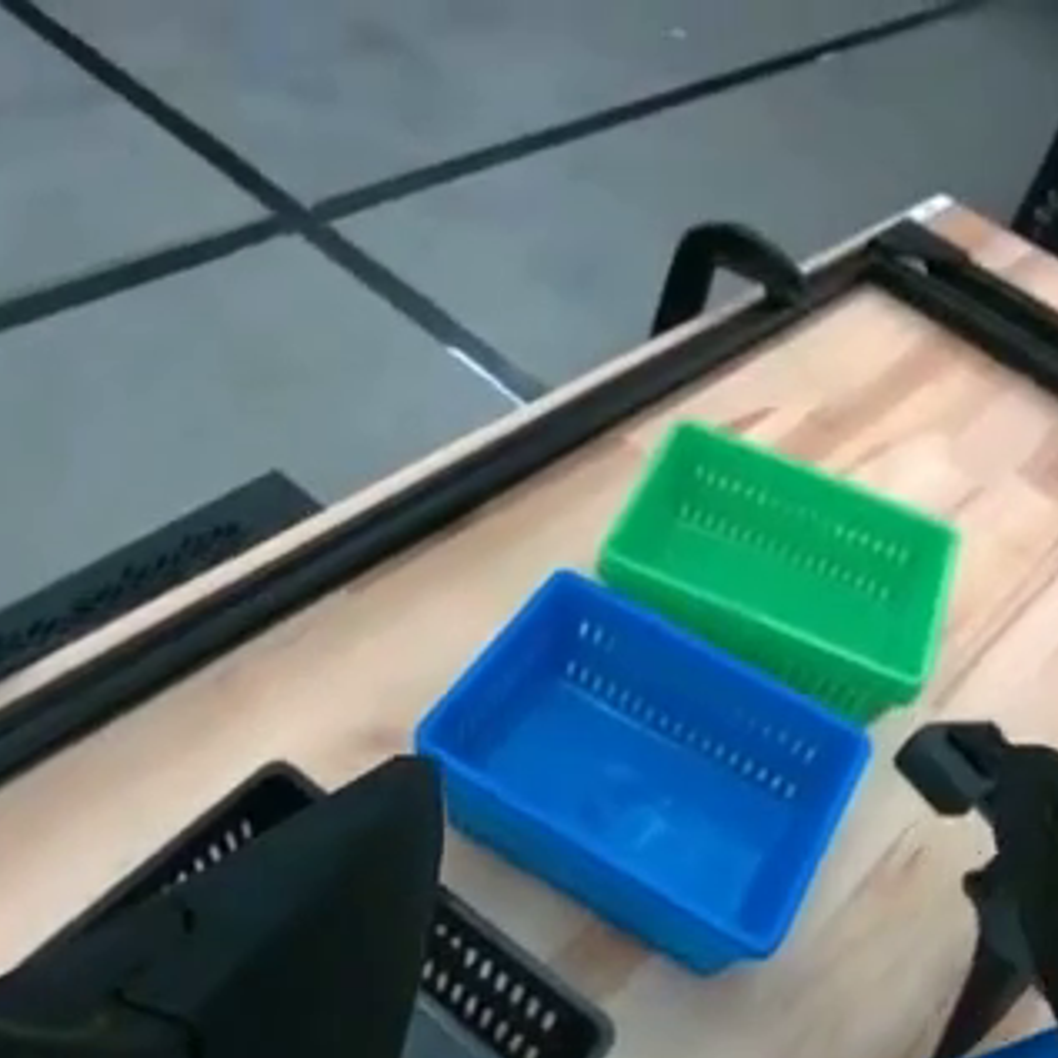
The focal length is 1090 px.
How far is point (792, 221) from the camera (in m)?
2.54
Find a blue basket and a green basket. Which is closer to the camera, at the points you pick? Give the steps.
Blue basket: at (649, 769), depth ≈ 48.4 cm
Green basket: at (765, 552), depth ≈ 57.2 cm
Comparison: 48.4 < 57.2
Closer: blue basket
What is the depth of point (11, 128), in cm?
219.8
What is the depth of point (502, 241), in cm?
225.5
